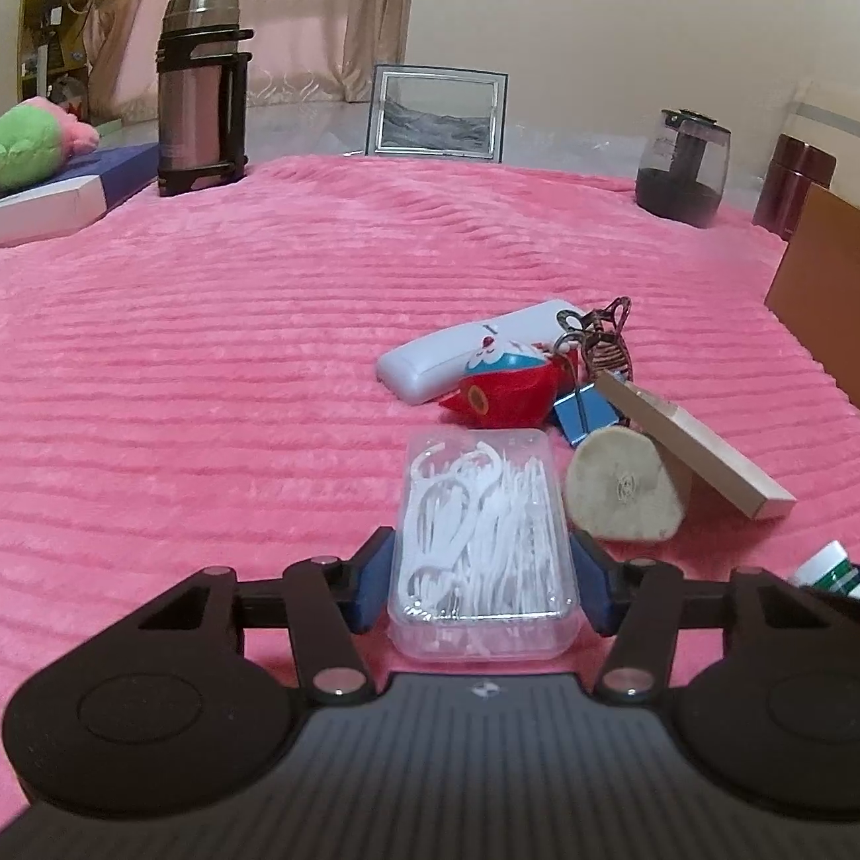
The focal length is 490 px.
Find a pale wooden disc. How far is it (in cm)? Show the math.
Pixel: (624, 491)
Edge pixels: (609, 539), (646, 436)
Size in the image = sqrt((646 - 609)^2 + (539 - 436)^2) = 109 px
Physical size ≈ 4.1 cm
Distance = focal length * physical size / size in the image = 490 * 4.1 / 109 = 18.4 cm
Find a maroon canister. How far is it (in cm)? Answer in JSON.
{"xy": [796, 165], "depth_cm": 58.9}
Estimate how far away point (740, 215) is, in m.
0.702
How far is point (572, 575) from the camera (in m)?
0.131
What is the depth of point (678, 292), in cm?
38.0
